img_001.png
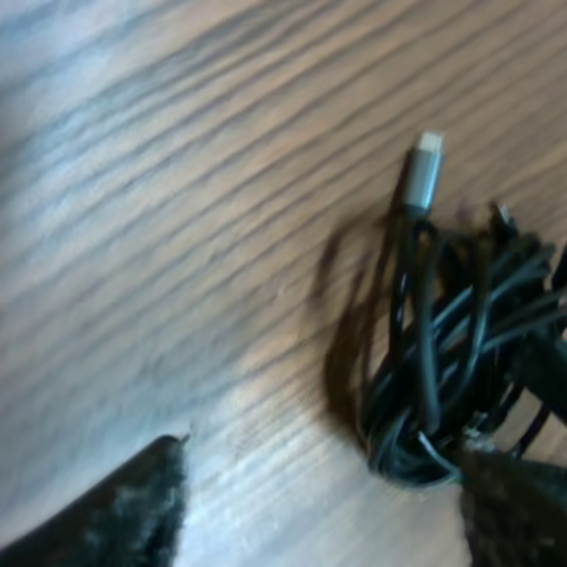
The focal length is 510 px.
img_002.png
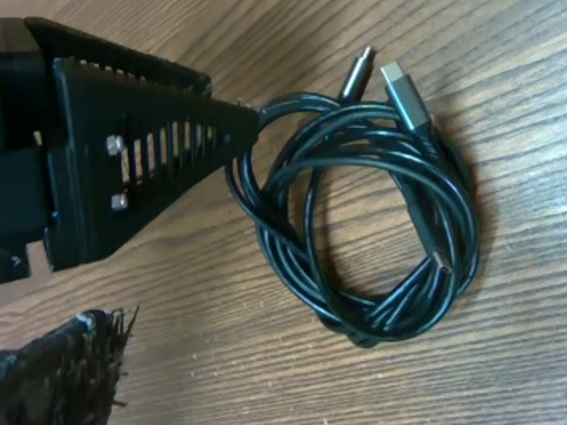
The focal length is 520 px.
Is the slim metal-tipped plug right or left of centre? right
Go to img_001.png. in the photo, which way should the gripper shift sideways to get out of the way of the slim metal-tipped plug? left
